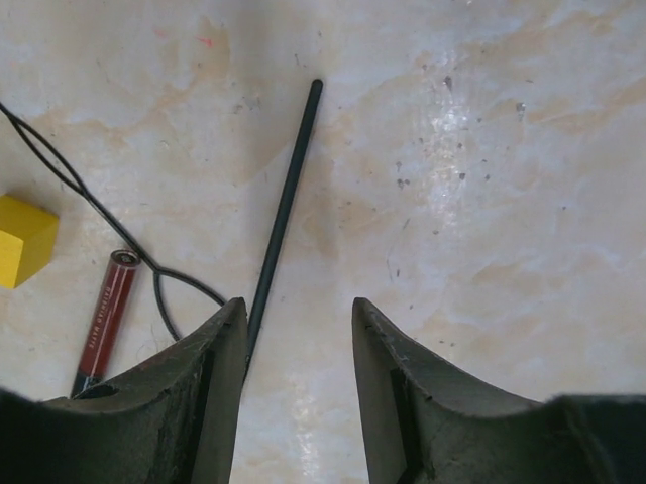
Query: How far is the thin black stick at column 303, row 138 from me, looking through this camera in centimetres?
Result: ~17.1 cm.
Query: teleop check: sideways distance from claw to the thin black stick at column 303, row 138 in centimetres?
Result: 0.1 cm to the right.
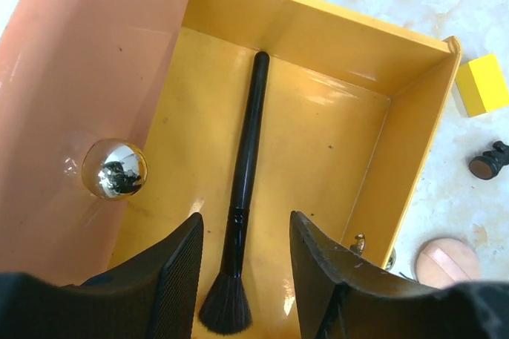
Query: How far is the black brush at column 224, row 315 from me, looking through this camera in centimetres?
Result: ~21.0 cm.
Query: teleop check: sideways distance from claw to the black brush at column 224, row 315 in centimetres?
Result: 1.4 cm to the left.
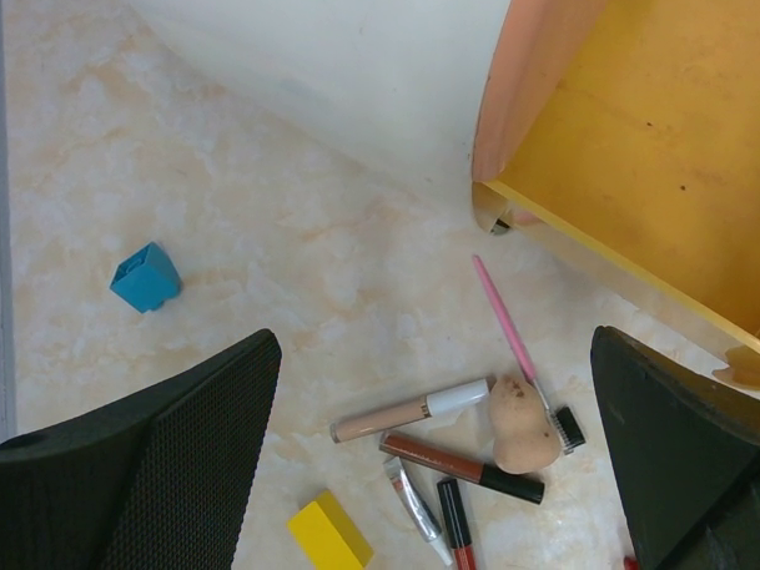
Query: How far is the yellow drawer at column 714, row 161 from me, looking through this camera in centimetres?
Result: ~24.0 cm.
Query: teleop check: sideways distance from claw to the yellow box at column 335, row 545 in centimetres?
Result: 5.9 cm to the left.
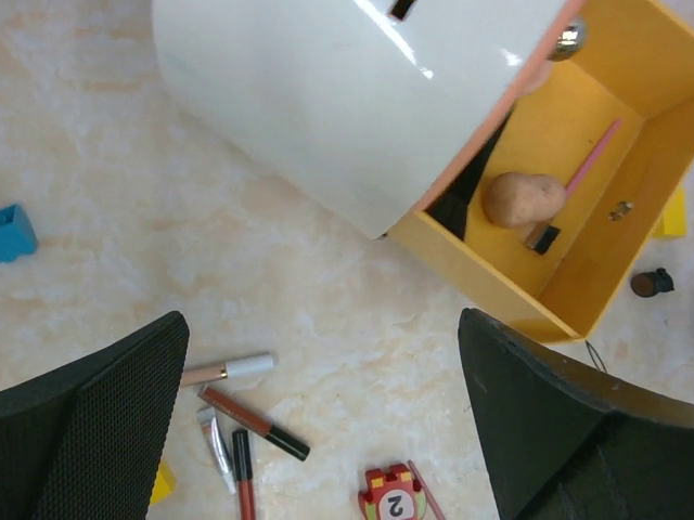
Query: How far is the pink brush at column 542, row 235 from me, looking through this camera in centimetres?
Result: ~33.7 cm.
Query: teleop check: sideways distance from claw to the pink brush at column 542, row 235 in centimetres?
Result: 15.9 cm to the right.
